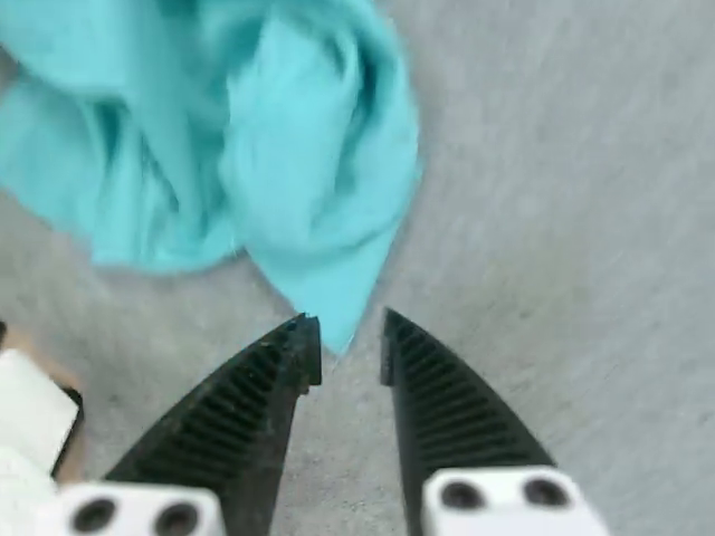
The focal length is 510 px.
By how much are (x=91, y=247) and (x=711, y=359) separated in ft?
1.277

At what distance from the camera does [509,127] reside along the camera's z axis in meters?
0.257

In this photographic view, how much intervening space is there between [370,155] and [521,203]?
0.293 feet

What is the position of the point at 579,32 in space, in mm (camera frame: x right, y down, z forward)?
(112, -112, 250)

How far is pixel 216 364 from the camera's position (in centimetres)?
26.0

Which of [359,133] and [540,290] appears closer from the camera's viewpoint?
[359,133]

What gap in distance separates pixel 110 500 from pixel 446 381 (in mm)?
64

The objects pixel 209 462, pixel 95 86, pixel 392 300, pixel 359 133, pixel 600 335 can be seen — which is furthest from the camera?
pixel 600 335

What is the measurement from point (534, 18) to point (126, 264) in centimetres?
22.3

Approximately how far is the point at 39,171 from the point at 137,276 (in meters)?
0.059

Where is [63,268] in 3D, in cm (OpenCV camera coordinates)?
(-12.8, 0.3, 22.7)

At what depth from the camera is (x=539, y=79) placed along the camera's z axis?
9.95 inches

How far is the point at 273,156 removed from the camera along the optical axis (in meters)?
0.233

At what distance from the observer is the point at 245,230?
24.1 centimetres

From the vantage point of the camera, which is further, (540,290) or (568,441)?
(568,441)

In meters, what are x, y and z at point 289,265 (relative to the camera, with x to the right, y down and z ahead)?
(-0.031, 0.001, 0.252)

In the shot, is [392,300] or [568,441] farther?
[568,441]

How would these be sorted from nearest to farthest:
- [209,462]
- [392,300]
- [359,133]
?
[209,462], [359,133], [392,300]

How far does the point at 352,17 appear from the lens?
0.716 ft

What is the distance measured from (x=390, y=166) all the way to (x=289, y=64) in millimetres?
66

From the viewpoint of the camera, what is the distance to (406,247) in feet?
0.867

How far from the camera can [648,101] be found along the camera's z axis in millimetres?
272

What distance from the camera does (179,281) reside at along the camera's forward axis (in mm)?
242
